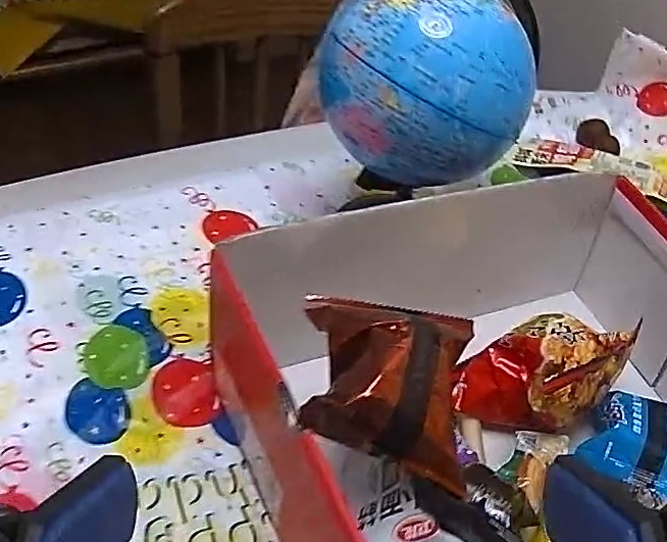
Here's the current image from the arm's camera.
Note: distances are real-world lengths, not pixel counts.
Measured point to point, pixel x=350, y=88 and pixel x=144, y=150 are 154.1 centimetres apart.
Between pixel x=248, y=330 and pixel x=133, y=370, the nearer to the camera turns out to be pixel x=248, y=330.
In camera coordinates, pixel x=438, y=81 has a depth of 41.8 centimetres.
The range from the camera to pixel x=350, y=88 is 44.2 centimetres.
